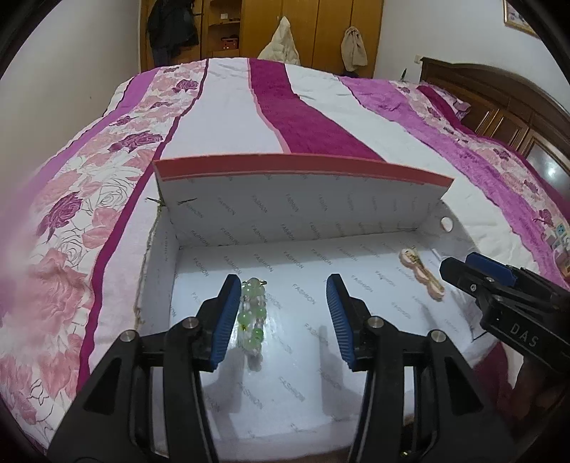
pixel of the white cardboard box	(356,199)
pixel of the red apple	not visible
